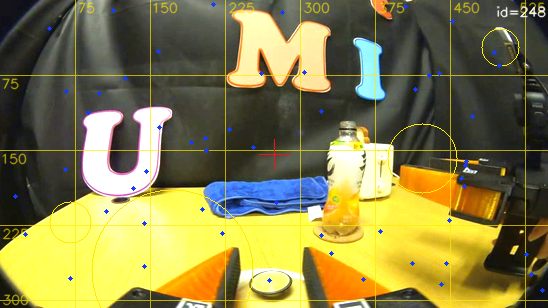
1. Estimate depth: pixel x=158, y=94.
It's roughly 53.2 centimetres from the lens.
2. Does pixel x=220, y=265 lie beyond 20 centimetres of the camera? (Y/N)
N
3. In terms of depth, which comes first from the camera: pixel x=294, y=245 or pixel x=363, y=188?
pixel x=294, y=245
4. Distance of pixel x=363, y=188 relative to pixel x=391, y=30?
Roughly 84.9 centimetres.
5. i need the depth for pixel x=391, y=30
69.8 centimetres, roughly.
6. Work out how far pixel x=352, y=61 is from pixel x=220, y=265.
Close to 80.0 centimetres.
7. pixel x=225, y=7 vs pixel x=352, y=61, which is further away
The farther one is pixel x=352, y=61.
